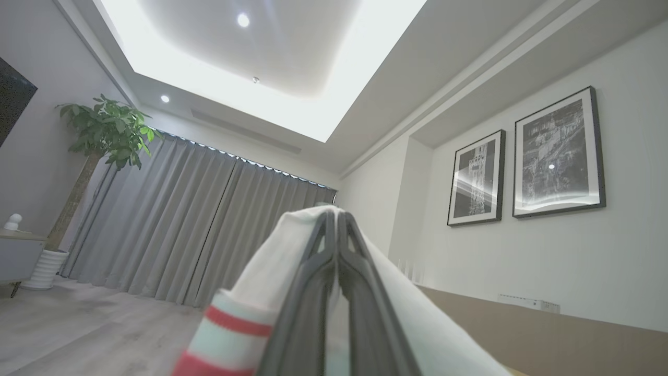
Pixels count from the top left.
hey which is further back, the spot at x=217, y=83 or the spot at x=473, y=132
The spot at x=217, y=83.
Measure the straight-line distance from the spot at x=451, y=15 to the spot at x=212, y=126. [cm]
321 cm.
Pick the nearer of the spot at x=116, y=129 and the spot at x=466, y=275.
The spot at x=466, y=275.
